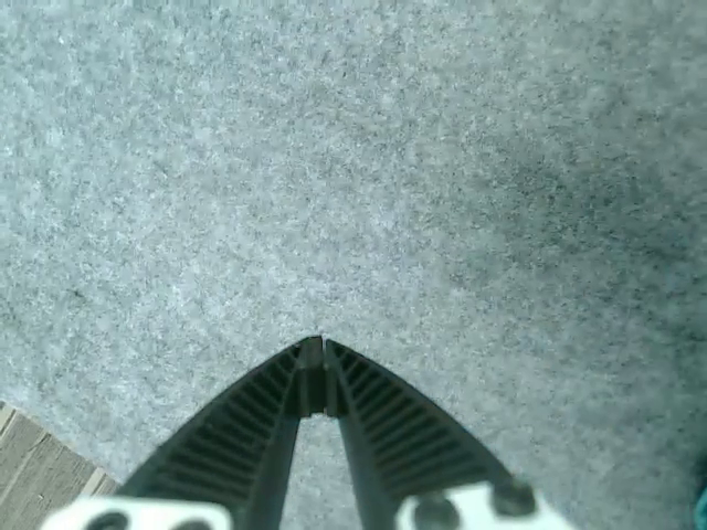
Let me know the depth of point (73, 416).
Answer:
27.2 cm
Let me know the depth of point (301, 162).
Answer:
24.1 cm
Let me know the depth of point (497, 126).
Answer:
22.9 cm
Let me know the depth of point (506, 140).
Answer:
22.9 cm
Let me know the depth of point (510, 45).
Answer:
22.3 cm
